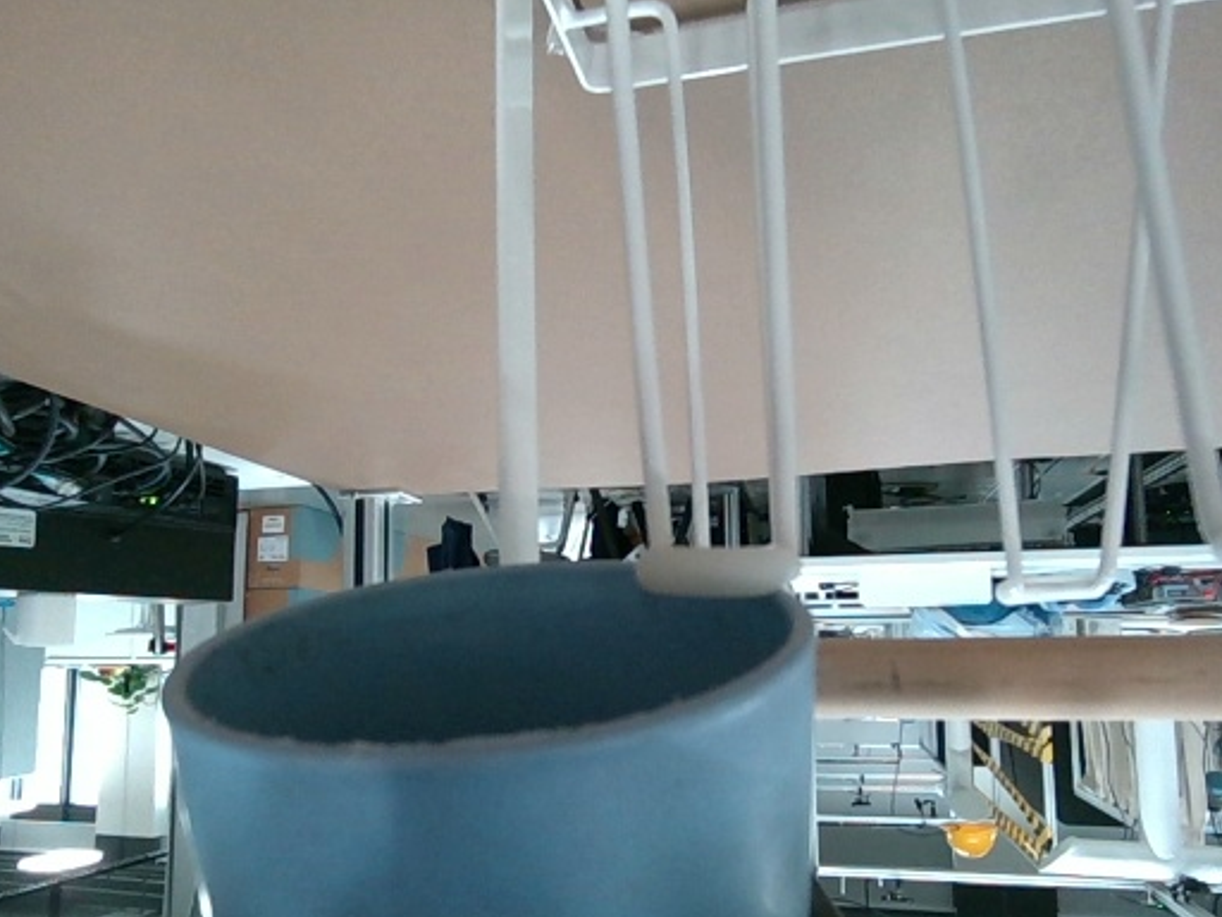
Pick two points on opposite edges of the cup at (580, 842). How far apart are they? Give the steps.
True span ≈ 6.2 cm
Opposite edges: (194, 842), (810, 842)
Span in pixels = 810 - 194 = 616 px
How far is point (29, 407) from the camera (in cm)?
57.2
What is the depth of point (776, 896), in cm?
9.4
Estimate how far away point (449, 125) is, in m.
0.290
